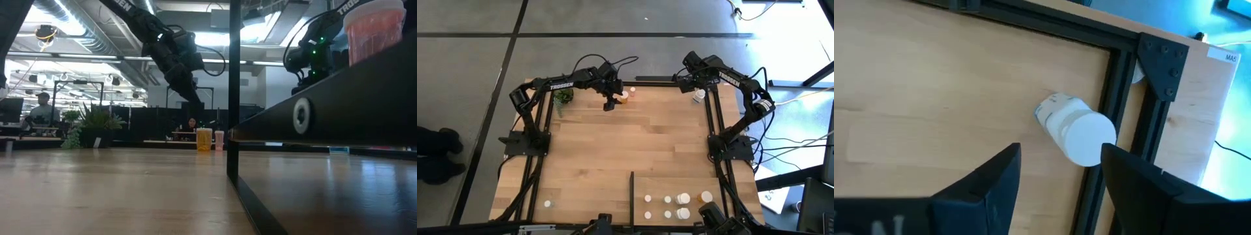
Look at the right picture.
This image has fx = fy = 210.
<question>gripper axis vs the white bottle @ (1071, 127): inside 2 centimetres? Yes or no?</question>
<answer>Yes</answer>
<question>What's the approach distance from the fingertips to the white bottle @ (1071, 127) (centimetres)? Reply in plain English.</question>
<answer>Along where the gripper points, the separation between its tips and the white bottle @ (1071, 127) is 4.0 centimetres.</answer>
